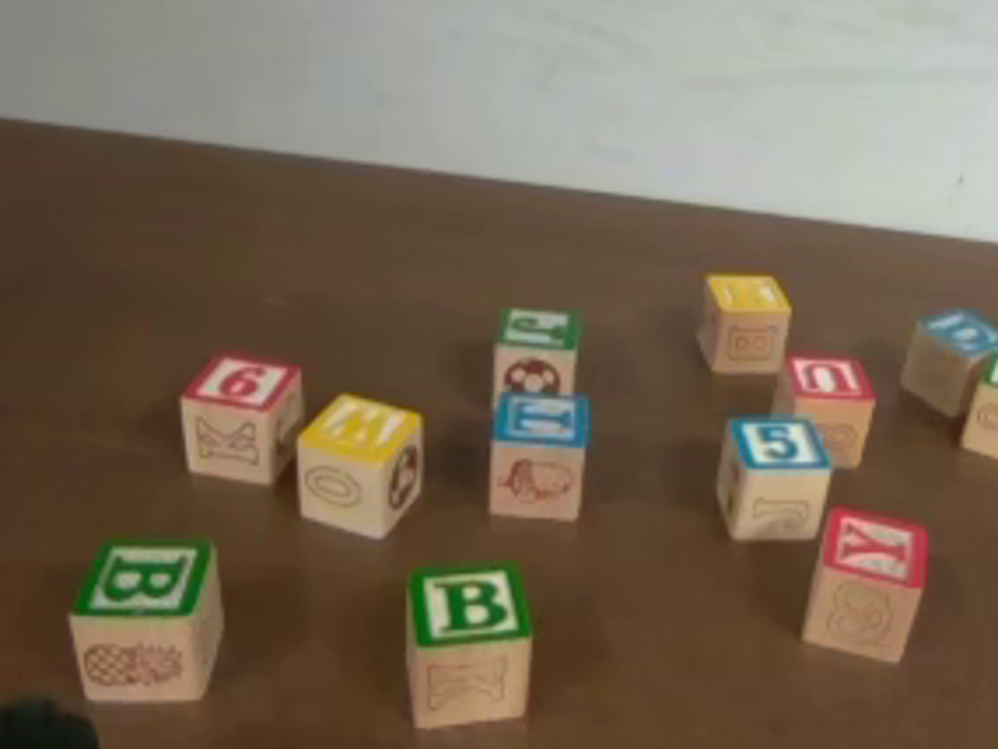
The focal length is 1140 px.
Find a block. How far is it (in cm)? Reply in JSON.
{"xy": [145, 614], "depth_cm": 28.2}
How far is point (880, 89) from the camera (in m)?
0.585
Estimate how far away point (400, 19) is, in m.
0.580
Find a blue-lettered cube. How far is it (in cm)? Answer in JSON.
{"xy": [541, 425], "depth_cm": 37.1}
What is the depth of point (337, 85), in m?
0.600
